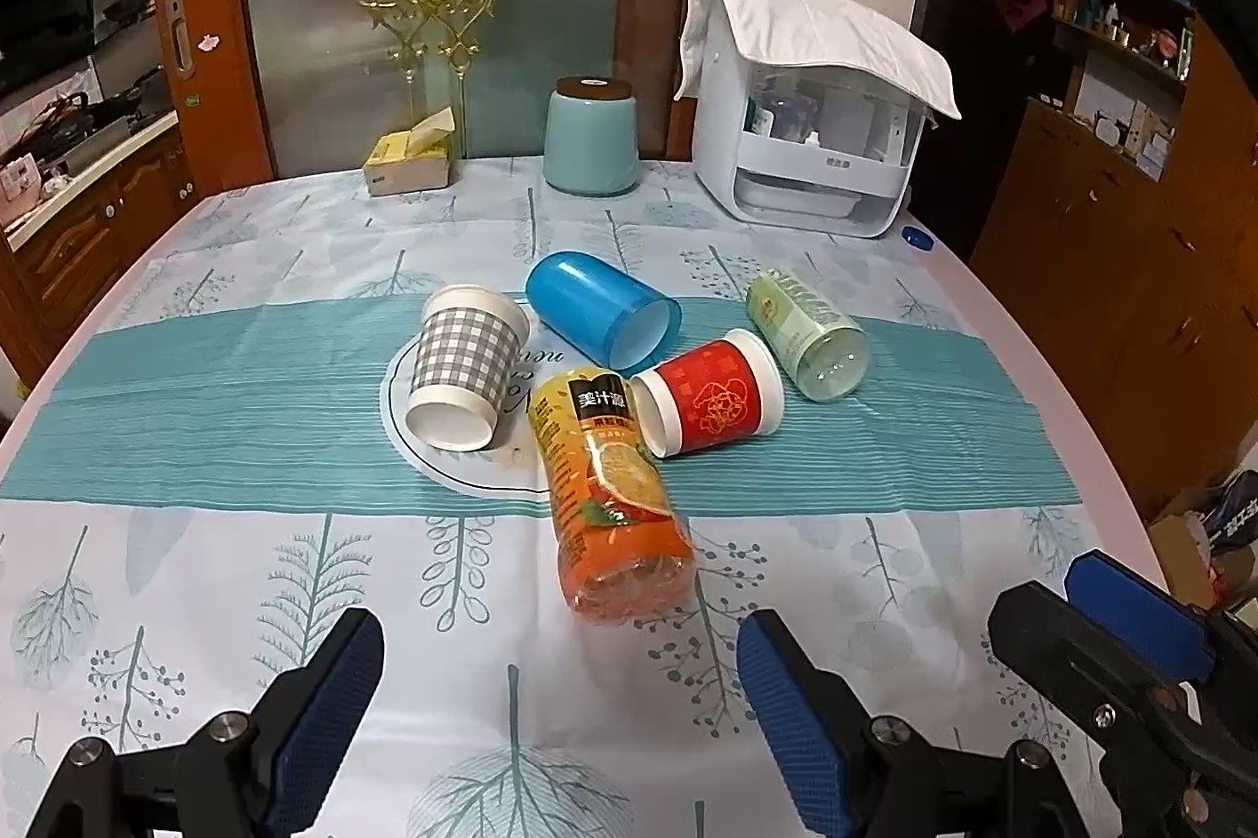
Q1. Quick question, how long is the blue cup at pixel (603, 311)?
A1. Roughly 11.3 cm

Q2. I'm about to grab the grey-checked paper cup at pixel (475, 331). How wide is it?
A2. Roughly 5.8 cm

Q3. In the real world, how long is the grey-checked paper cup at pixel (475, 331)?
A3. Roughly 10.2 cm

